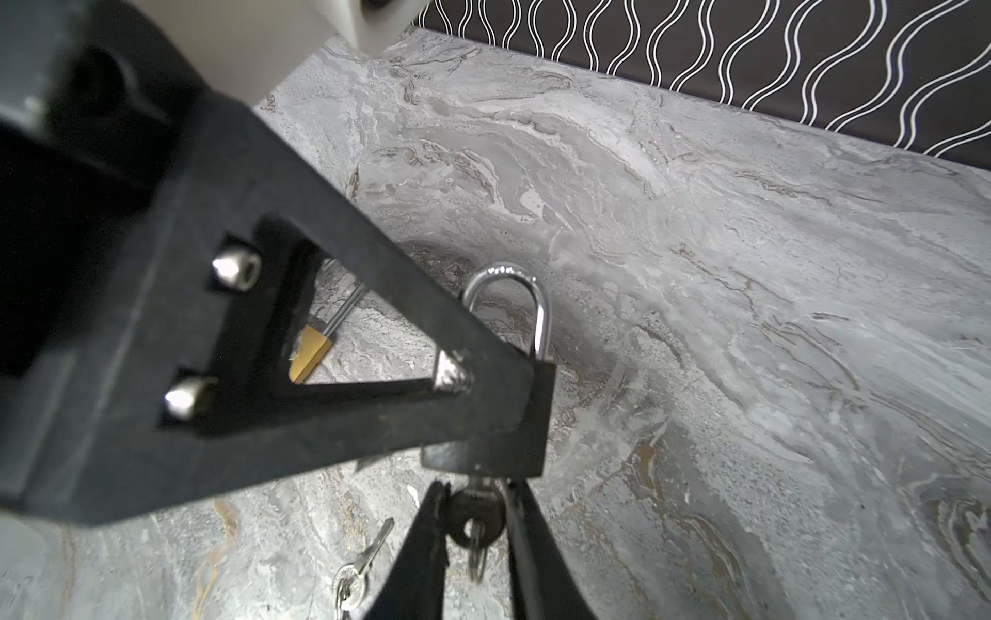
Moving sideways at a steady speed, the brass padlock located at (308, 354) would exit the picture quickest by heading which way, right or left?
Left.
Which direction, left or right in the image, do you nudge the brass padlock located at (308, 354) to move it nearer the black padlock located at (506, 455)?
Right.
Starting a slow downward pan at the top of the picture, which would a viewer see before the other: the key located at (475, 515) or the brass padlock located at (308, 354)?
The brass padlock.
In a camera frame with z pointing forward, is the z-offset from the brass padlock located at (308, 354) to the black padlock located at (506, 455) positive or negative?
Negative.
Flicking between left and right images of a stereo camera here, which would appear to jump less: the brass padlock located at (308, 354) or the key located at (475, 515)?
The brass padlock.
